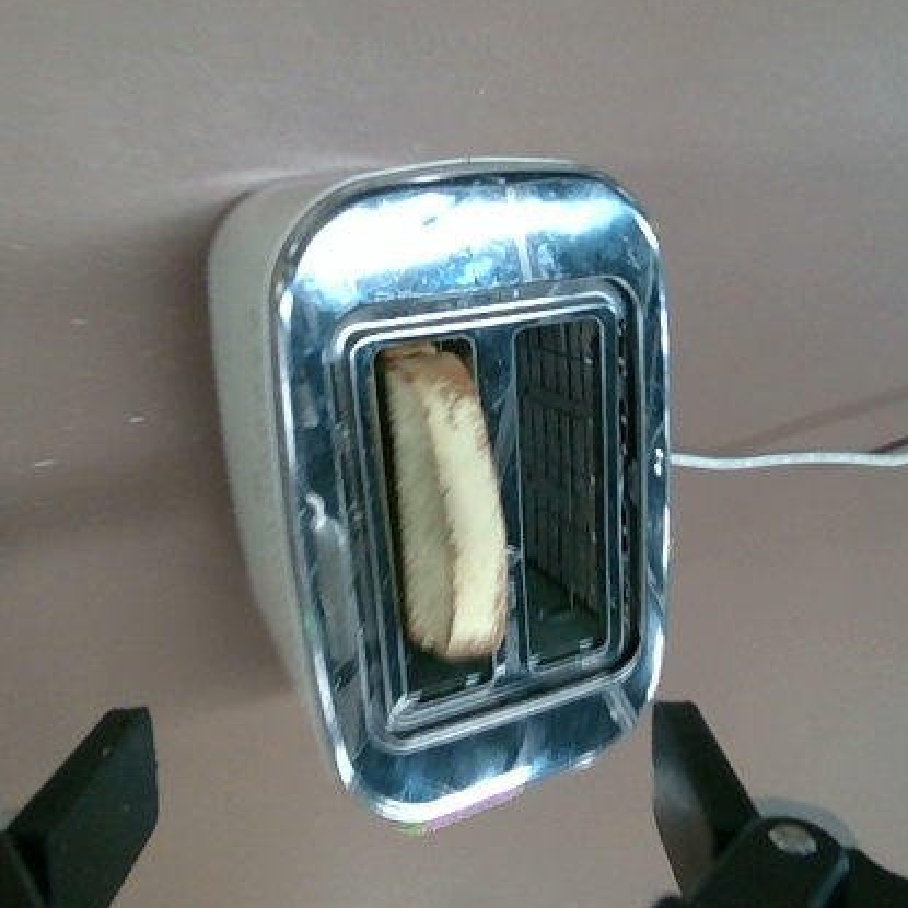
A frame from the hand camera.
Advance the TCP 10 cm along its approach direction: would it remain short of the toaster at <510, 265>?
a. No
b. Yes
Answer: b.
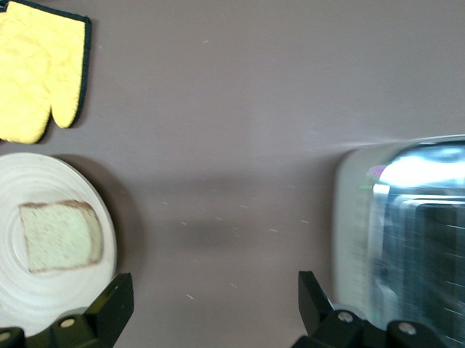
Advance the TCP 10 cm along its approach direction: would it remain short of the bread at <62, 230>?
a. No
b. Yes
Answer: b.
